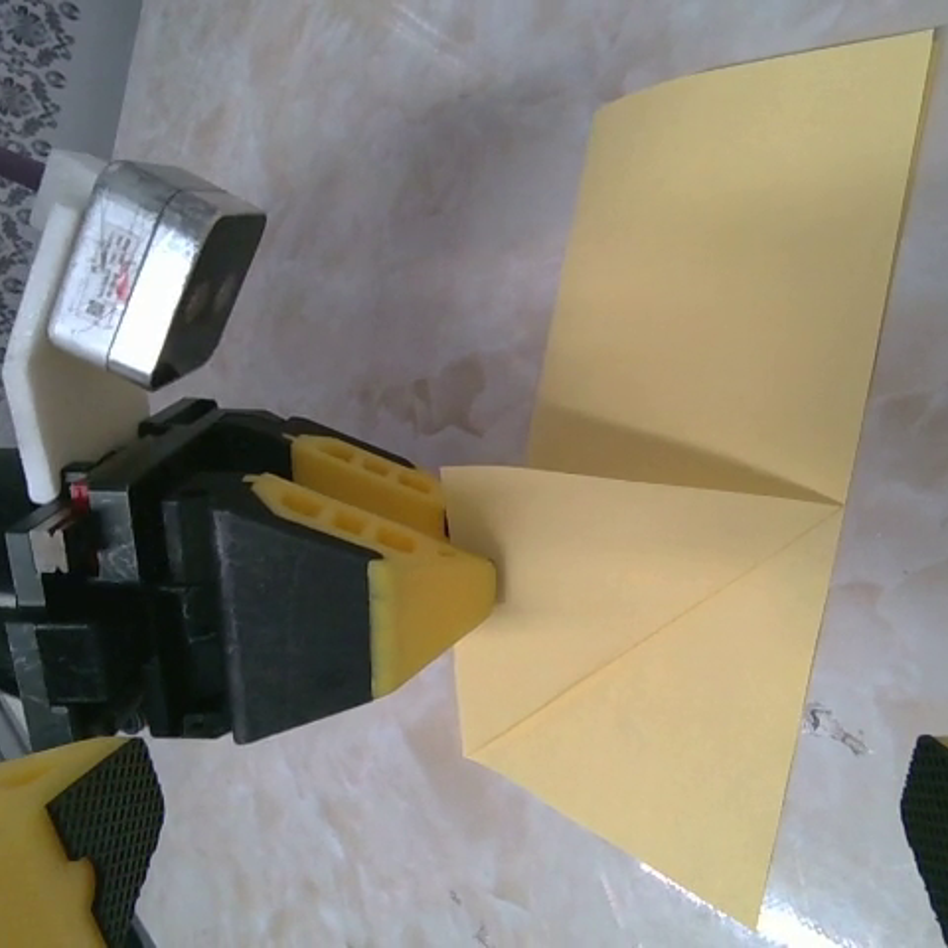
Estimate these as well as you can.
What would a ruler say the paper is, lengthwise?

0.202 m

